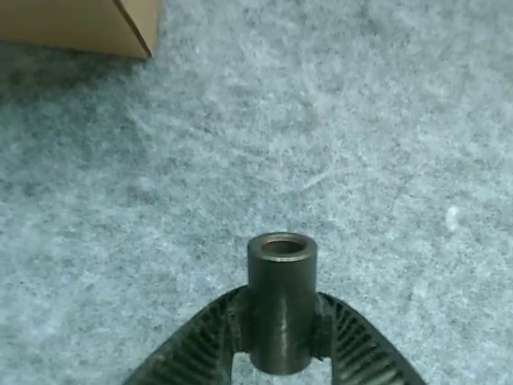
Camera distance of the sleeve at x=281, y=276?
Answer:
Approx. 104 mm
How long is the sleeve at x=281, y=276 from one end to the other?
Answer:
Approx. 38 mm
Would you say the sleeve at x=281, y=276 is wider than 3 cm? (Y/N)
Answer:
N
